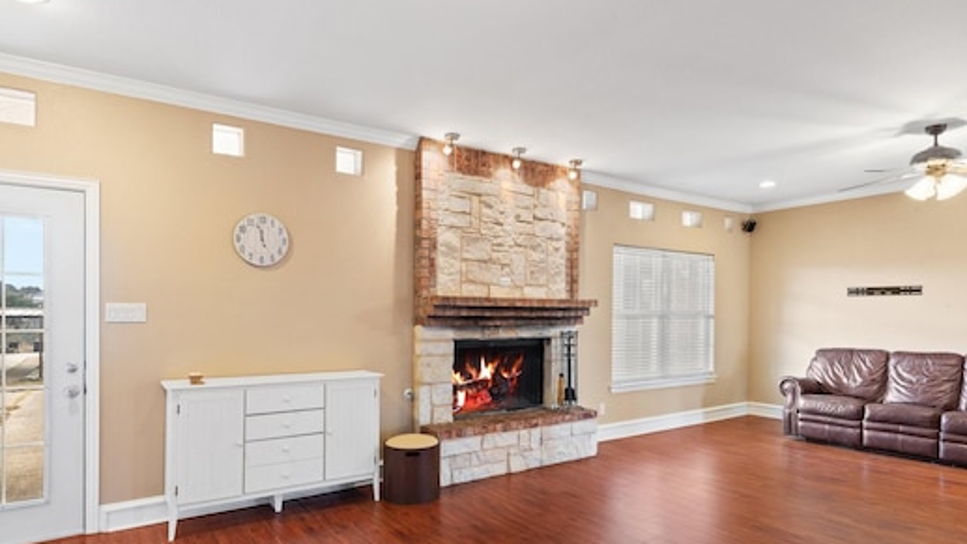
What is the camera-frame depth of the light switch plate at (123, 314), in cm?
362.9
